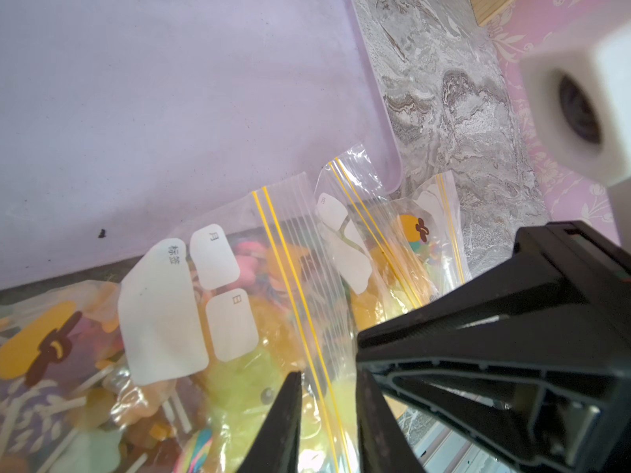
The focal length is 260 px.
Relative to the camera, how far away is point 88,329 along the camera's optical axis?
10.5 centimetres

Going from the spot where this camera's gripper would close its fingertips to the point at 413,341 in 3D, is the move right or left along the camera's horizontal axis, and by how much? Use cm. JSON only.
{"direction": "right", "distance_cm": 3.1}

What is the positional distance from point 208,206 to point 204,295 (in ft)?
0.279

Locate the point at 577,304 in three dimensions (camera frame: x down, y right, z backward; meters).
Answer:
(0.020, 0.084, -0.080)

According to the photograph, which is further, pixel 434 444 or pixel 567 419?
pixel 434 444

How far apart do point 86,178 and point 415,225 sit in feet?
0.773

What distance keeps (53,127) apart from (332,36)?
24.9 cm

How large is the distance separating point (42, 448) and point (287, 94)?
0.809ft

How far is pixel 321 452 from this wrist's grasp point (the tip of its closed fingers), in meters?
0.054

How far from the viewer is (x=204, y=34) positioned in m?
0.210

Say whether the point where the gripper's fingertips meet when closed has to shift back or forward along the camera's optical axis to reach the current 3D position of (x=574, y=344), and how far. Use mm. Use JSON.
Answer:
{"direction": "back", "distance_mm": 24}

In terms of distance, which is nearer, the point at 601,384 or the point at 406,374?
the point at 601,384

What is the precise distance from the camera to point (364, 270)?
0.534ft

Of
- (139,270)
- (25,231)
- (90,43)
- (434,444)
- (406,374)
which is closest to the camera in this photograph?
(406,374)

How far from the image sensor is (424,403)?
102 mm

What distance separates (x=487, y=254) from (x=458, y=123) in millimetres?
184

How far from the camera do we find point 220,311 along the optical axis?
4.70 inches

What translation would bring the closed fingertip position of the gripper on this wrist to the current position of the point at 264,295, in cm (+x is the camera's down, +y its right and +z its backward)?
(-2.2, -3.0, -3.4)

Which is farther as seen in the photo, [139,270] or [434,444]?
[434,444]

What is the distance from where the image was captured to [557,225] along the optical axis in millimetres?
115

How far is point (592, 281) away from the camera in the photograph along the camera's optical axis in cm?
8.5

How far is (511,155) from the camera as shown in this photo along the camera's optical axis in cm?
45.4

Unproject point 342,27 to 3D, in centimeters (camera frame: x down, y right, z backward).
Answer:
(-21.7, 3.1, -28.9)

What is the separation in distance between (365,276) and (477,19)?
586 mm

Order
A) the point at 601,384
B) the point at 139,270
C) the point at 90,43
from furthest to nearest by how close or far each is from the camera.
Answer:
the point at 90,43, the point at 139,270, the point at 601,384

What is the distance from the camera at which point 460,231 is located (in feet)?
1.026

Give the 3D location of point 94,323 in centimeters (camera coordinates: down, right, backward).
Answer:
(3.1, -8.3, -10.6)
